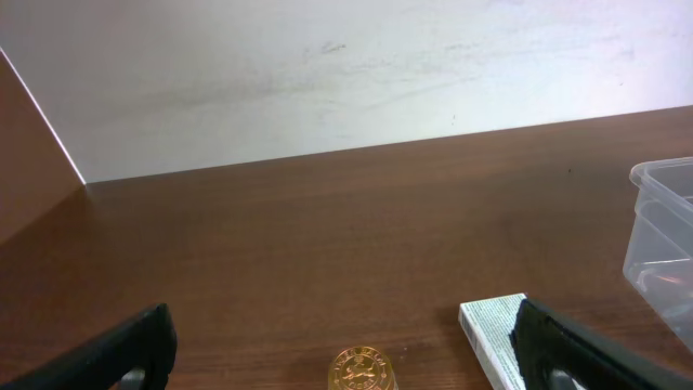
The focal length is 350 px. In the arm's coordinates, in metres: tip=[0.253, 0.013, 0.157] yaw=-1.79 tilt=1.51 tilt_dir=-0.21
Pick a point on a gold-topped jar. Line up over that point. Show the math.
Gold-topped jar: at (362, 366)
Where the gripper would land: below the picture
Offset right in the picture ≈ -0.008 m
Offset up in the picture ≈ 0.064 m
Picture right, in the arm's axes = (cos(yaw), sin(yaw)) = (cos(-1.79), sin(-1.79)) = (-0.217, -0.976)
Picture up, in the arm's axes = (-sin(yaw), cos(yaw)) = (0.976, -0.217)
Move = offset right * picture right + offset up * picture up = -0.008 * (-0.217, -0.976) + 0.064 * (0.976, -0.217) = (0.064, -0.006) m
Target = tip + move = (0.253, 0.013) + (0.064, -0.006) = (0.317, 0.007) m
Length of the move = sqrt(0.064^2 + (-0.006)^2) = 0.064 m
Lined up to begin with (within 0.02 m)? 0.064 >= 0.02, so no
